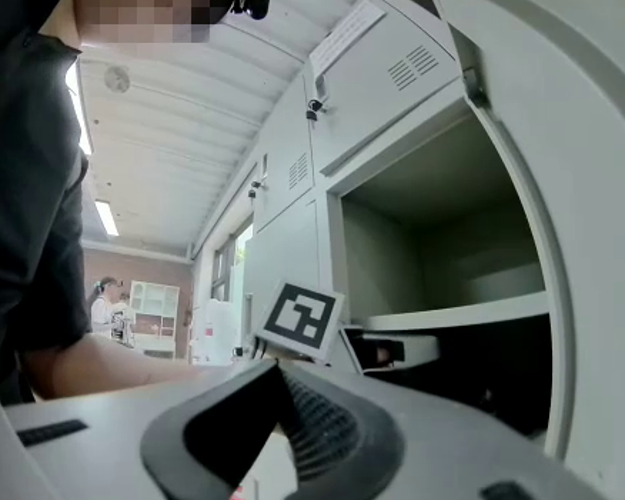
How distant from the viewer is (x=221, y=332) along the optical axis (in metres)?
1.457

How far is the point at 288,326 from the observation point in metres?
0.175

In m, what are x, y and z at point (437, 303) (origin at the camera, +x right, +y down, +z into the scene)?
(0.340, 0.141, 0.542)

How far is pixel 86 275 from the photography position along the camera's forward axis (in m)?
2.963

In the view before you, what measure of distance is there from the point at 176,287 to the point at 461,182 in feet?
16.144

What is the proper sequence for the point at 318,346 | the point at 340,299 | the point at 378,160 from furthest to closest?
the point at 378,160, the point at 340,299, the point at 318,346

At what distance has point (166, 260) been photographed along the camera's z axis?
13.314 ft

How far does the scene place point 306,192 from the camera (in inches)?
16.74

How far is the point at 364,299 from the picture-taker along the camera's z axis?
1.250 ft

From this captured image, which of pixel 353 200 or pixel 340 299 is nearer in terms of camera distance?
pixel 340 299

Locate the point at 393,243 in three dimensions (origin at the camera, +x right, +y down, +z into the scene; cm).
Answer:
(18.9, -1.6, 49.9)

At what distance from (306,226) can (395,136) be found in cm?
21.3

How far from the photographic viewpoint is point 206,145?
205.9 centimetres

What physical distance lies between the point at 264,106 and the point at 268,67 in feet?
1.239

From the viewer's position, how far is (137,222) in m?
3.269

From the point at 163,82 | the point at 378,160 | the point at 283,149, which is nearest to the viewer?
the point at 378,160

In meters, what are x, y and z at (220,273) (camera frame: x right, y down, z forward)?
(-1.646, 0.420, 3.638)

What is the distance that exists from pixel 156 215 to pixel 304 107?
12.347ft

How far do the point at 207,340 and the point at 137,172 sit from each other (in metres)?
2.371

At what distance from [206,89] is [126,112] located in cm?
86.6

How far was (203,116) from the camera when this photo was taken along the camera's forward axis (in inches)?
67.74

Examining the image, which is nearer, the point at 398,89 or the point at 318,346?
the point at 318,346

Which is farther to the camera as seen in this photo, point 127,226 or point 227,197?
point 127,226
